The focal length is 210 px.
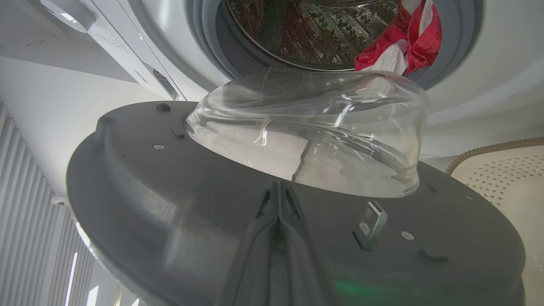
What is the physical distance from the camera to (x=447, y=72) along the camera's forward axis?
22.8 cm

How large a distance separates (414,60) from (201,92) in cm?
35.3

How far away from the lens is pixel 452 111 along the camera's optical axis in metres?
0.308

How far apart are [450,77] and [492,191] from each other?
11.72 inches

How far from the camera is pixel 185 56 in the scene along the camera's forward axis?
1.040 feet

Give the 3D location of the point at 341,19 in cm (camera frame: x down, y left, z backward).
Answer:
(-31.6, -16.8, -48.9)

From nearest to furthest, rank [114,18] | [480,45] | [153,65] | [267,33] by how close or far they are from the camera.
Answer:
[480,45] < [114,18] < [153,65] < [267,33]

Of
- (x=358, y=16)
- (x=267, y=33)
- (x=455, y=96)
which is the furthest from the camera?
(x=358, y=16)

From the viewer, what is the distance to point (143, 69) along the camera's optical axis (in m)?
0.367

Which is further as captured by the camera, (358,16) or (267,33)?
(358,16)

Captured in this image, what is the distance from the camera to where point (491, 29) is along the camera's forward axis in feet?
0.526

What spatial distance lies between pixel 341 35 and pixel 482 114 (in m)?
0.325

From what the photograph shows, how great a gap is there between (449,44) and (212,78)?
334 mm

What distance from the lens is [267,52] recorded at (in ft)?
1.263

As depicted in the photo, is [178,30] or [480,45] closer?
[480,45]

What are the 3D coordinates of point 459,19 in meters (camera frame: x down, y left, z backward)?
(-0.105, -0.149, -0.156)

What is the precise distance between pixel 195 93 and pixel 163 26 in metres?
0.180

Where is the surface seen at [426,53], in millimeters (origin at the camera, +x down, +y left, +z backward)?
(-113, -178, -233)

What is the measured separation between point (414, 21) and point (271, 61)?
0.224 metres

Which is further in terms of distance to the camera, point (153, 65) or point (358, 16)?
point (358, 16)

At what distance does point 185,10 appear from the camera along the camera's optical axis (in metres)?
0.213

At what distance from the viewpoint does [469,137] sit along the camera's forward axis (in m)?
0.367

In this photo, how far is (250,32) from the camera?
363mm
